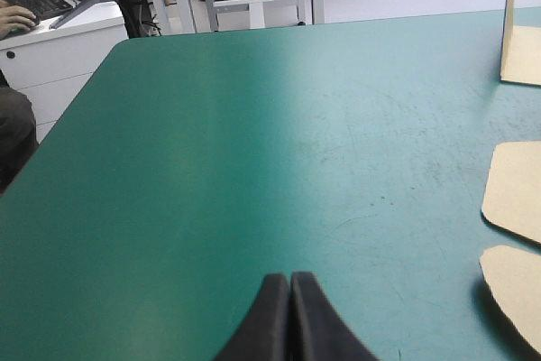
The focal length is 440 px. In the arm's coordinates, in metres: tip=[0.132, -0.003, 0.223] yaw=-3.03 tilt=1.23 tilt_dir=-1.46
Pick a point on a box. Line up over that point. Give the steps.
Box: at (532, 188)
Where the gripper would land: below the picture
Offset right in the picture ≈ 0.213 m
Offset up in the picture ≈ 0.220 m
Picture right, in the arm's axes = (cos(yaw), sin(yaw)) = (cos(-3.03), sin(-3.03)) = (-0.994, -0.111)
Picture up, in the arm's axes = (-sin(yaw), cos(yaw)) = (0.111, -0.994)
Move = offset right × picture right + offset up × picture up = 0.213 × (-0.994, -0.111) + 0.220 × (0.111, -0.994) = (-0.187, -0.242) m
Target = tip + move = (0.132, -0.003) + (-0.187, -0.242) = (-0.055, -0.245) m
Length of the move = √((-0.187)² + (-0.242)²) = 0.306 m
Lined up to begin with (within 0.02 m)? 0.306 ≥ 0.02, so no
